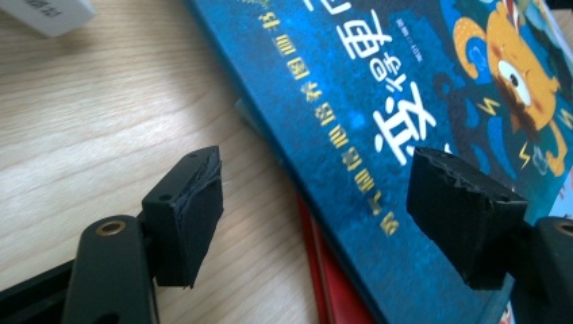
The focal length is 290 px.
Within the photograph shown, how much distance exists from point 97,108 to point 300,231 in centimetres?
8.7

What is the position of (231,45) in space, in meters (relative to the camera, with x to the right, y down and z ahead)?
(-0.018, -0.038, 0.094)

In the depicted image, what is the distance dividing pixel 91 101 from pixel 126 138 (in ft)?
0.052

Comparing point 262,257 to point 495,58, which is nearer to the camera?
point 262,257

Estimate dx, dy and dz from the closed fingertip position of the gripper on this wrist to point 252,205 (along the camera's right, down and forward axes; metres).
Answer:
(-0.023, 0.015, 0.003)

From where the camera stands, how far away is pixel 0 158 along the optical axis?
8.3cm

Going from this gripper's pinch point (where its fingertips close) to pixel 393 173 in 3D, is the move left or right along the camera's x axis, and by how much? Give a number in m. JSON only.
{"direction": "right", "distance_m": 0.032}

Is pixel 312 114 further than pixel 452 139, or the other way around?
pixel 452 139

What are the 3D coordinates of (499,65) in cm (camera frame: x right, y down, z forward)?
(14.2, -6.5, 19.4)

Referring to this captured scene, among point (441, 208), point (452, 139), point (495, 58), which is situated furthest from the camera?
point (495, 58)

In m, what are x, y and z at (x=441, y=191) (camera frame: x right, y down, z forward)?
(0.043, 0.008, 0.082)

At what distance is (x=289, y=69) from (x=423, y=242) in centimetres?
8.1

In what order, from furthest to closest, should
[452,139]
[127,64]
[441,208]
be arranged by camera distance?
[452,139]
[127,64]
[441,208]

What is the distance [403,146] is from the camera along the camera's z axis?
0.400 ft

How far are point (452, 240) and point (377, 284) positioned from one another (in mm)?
30

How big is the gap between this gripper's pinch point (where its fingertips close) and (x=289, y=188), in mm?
18

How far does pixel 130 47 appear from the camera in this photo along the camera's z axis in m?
0.106

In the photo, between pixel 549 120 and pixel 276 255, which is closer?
pixel 276 255

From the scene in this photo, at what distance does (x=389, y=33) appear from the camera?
0.142 m

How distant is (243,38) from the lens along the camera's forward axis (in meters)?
0.096

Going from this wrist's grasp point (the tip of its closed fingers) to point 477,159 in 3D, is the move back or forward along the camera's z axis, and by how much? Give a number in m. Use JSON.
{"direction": "forward", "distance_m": 0.045}

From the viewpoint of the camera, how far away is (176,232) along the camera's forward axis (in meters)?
0.062

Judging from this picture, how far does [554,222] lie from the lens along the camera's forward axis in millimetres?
63

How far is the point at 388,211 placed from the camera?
0.347 ft

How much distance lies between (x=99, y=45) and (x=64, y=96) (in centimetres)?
2.2

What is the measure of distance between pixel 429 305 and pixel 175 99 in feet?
0.390

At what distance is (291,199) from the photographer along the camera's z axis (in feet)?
0.406
